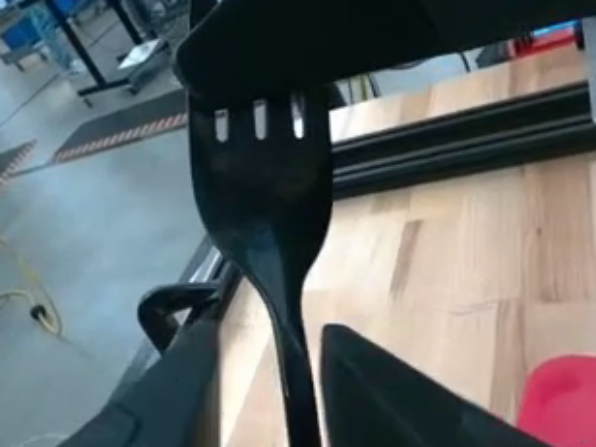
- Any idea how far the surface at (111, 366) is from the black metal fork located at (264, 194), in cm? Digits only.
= 206.0
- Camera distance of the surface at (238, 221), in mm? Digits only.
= 105
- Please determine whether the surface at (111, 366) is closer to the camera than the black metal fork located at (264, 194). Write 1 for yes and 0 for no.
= 0
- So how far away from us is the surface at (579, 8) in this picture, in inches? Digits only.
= 3.8
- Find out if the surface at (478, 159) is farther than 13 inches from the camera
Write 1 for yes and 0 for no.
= 1
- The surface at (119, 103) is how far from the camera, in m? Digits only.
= 4.369
